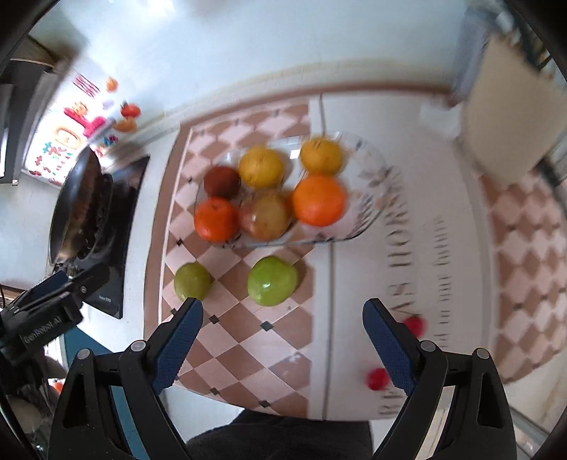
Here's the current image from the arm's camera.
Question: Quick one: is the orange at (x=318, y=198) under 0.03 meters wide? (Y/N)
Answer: N

